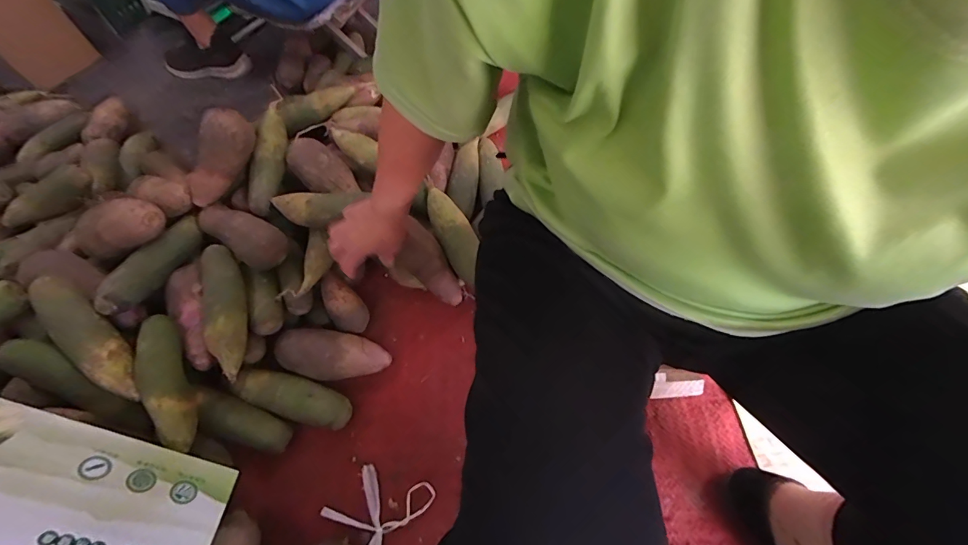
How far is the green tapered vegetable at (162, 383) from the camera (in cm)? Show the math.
Opposite edges: (149, 316), (184, 453)
Physical size: about 18.7 cm
Size in the image = sqrt((184 - 149)^2 + (453 - 316)^2) = 141 px
Focal length: about 420 px
Distance = focal length * physical size / size in the image = 420 * 18.7 / 141 = 55.7 cm
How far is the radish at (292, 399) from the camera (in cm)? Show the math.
Opposite edges: (236, 379), (351, 416)
Physical size: about 18.4 cm
Size in the image = sqrt((351 - 236)^2 + (416 - 379)^2) = 121 px
Distance = focal length * physical size / size in the image = 420 * 18.4 / 121 = 63.9 cm
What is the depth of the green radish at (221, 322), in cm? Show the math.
Opposite edges: (223, 245), (225, 376)
Physical size: about 19.1 cm
Size in the image = sqrt((225 - 223)^2 + (376 - 245)^2) = 131 px
Distance = focal length * physical size / size in the image = 420 * 19.1 / 131 = 61.2 cm
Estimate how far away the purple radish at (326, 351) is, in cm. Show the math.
Opposite edges: (274, 345), (390, 365)
Physical size: about 18.4 cm
Size in the image = sqrt((390 - 274)^2 + (365 - 345)^2) = 118 px
Distance = focal length * physical size / size in the image = 420 * 18.4 / 118 = 65.5 cm
